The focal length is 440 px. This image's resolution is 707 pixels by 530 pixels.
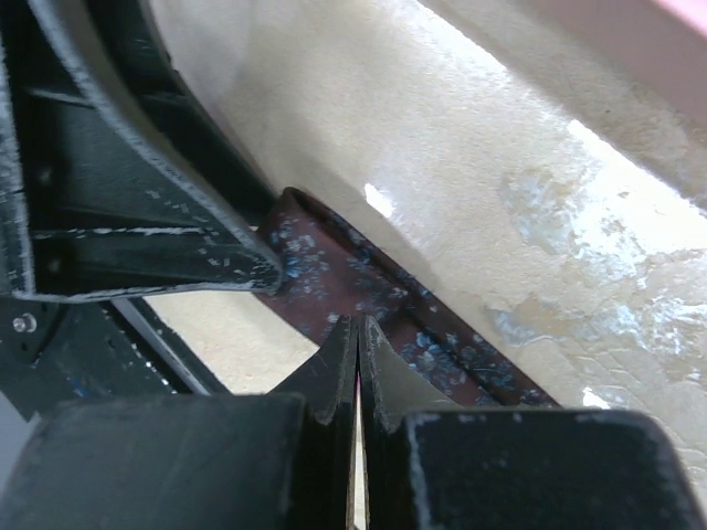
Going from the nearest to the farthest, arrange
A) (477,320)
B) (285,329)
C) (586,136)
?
1. (586,136)
2. (477,320)
3. (285,329)

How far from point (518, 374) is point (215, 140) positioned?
163mm

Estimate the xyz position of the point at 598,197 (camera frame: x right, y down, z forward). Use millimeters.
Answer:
(90, -29, 164)

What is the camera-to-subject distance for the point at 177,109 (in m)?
0.173

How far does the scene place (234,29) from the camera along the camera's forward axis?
206 millimetres

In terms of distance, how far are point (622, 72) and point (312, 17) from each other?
12.8 cm

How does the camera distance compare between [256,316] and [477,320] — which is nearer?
[477,320]

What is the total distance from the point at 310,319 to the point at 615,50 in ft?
0.509

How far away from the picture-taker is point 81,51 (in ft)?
0.350

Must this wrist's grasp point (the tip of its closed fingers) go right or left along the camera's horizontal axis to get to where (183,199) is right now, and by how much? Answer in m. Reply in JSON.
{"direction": "left", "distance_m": 0.058}

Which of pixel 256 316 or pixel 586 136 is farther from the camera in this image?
pixel 256 316

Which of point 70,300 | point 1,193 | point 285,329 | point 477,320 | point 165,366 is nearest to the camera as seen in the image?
point 1,193

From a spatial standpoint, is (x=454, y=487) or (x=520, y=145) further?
(x=520, y=145)

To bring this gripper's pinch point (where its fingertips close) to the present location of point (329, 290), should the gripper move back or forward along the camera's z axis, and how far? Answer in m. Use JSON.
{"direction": "forward", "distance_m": 0.036}

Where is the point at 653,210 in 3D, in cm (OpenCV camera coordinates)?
(10.8, -2.3, 15.9)

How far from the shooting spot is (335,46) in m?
0.190

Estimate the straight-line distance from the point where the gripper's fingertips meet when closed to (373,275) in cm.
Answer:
3.8

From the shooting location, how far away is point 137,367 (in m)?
0.268

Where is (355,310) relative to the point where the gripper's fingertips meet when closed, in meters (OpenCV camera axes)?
(-0.002, -0.001, 0.037)

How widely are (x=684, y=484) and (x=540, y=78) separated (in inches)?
6.55

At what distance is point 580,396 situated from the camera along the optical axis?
18.0 cm

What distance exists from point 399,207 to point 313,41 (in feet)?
0.274

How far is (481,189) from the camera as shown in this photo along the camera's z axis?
7.06 inches

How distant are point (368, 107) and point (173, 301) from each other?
157 millimetres

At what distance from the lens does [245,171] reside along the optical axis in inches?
7.63

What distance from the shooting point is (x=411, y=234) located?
194 millimetres

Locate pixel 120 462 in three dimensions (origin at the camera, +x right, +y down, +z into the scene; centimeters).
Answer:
(-1.7, 1.4, 3.1)
